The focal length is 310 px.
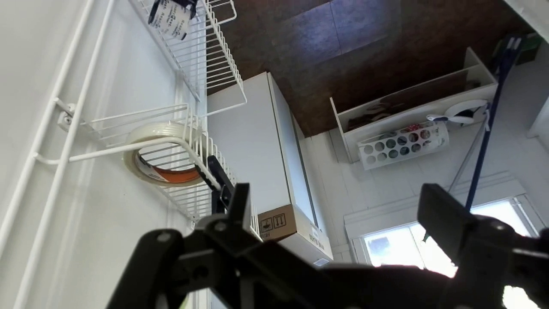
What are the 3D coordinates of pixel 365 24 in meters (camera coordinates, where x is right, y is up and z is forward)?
(0.413, 0.618, 1.474)

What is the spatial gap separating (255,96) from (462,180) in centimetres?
112.7

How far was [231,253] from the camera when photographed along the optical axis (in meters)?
0.10

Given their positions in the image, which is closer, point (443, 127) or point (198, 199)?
point (198, 199)

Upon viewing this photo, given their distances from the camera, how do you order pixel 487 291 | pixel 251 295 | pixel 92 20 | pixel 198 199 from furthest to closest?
pixel 198 199 > pixel 92 20 > pixel 251 295 > pixel 487 291

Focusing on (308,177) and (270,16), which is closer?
(270,16)

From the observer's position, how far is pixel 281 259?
0.09 meters

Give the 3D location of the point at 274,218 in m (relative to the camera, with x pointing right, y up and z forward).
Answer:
(-0.010, -0.229, 1.161)

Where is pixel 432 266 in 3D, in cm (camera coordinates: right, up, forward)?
(74.3, -52.3, 150.0)

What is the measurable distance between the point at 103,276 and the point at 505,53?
6.704 ft

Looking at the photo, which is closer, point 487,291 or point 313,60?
point 487,291

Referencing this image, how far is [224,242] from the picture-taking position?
0.10 metres

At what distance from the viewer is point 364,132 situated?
1.69 metres

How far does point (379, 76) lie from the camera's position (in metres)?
1.73

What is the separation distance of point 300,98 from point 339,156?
0.44 metres

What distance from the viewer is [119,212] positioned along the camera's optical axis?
35.8 centimetres

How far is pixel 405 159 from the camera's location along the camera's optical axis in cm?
164.9

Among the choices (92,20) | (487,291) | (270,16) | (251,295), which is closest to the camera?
(487,291)

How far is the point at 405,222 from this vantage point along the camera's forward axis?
1.59 m

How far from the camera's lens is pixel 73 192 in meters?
0.30

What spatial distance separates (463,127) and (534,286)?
6.153 ft

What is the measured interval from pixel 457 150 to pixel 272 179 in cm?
107.3

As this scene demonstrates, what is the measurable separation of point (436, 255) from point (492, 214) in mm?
335
